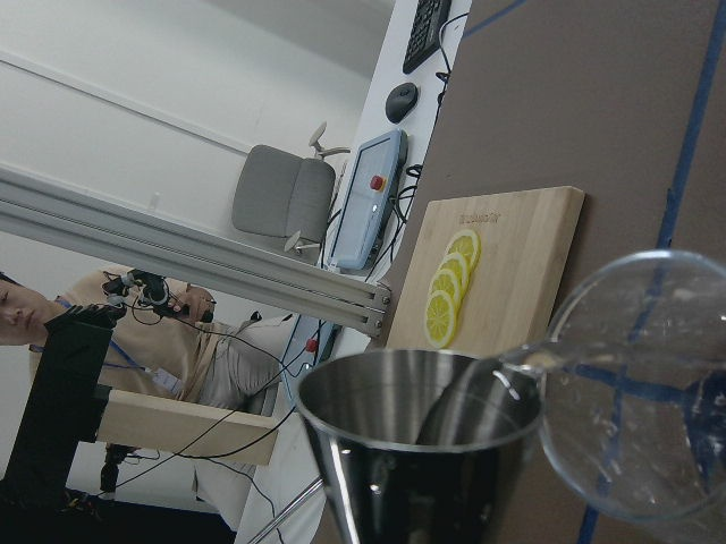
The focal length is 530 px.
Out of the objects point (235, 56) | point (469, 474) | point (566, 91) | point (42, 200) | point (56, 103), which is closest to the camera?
point (469, 474)

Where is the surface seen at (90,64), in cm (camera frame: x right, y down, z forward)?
(-119.3, -92.2, 229.4)

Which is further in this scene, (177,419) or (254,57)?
(254,57)

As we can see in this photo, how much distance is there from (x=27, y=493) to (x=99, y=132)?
5.529 feet

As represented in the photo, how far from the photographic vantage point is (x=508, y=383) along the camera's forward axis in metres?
0.154

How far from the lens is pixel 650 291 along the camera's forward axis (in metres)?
0.133

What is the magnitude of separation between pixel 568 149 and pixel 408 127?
0.665 m

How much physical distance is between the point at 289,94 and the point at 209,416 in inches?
73.13

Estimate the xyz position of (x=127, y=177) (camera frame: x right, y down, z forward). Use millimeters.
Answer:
(-1054, -437, 2355)

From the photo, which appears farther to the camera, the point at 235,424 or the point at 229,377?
the point at 229,377

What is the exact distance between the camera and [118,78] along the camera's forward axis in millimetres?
2337

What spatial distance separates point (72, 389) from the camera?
44.20 inches

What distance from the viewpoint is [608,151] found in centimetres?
42.0

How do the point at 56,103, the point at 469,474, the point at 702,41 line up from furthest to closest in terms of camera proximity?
the point at 56,103 → the point at 702,41 → the point at 469,474

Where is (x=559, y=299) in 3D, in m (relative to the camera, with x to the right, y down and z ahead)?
(0.157, 0.020, 0.423)

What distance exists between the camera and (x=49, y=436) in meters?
1.111

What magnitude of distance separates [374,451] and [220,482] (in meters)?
1.519

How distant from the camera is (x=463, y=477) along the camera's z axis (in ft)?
0.417

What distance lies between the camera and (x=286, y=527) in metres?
1.073

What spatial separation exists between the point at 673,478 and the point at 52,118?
103.61 inches

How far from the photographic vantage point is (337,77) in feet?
8.946

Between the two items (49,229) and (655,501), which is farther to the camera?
(49,229)

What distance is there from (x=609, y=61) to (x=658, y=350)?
15.30 inches
